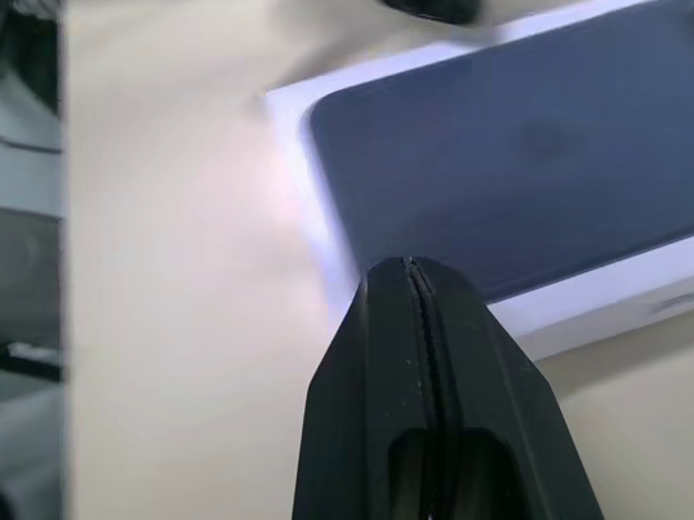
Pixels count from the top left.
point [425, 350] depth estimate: 6.8 centimeters
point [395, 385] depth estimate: 6.2 centimeters
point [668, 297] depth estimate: 11.0 centimeters
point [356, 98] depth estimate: 13.4 centimeters
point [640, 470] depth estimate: 11.6 centimeters
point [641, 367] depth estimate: 12.5 centimeters
